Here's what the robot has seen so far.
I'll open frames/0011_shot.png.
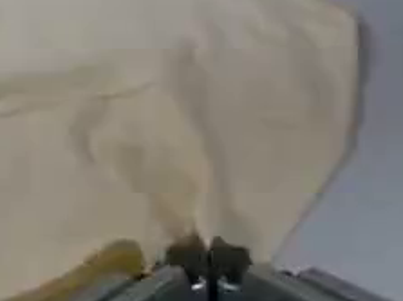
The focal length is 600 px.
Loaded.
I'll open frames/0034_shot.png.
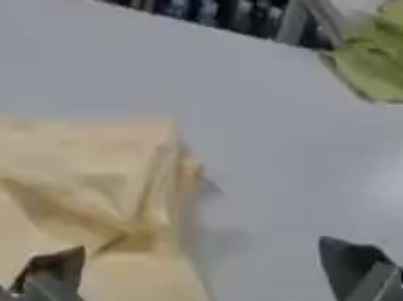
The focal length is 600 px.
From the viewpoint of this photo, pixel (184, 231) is 37.7 centimeters away.
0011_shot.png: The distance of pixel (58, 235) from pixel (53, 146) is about 5.3 centimeters.
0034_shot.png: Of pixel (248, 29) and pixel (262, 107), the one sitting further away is pixel (248, 29).
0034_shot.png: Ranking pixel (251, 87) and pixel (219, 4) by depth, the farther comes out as pixel (219, 4).
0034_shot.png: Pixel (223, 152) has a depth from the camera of 47.2 centimeters.
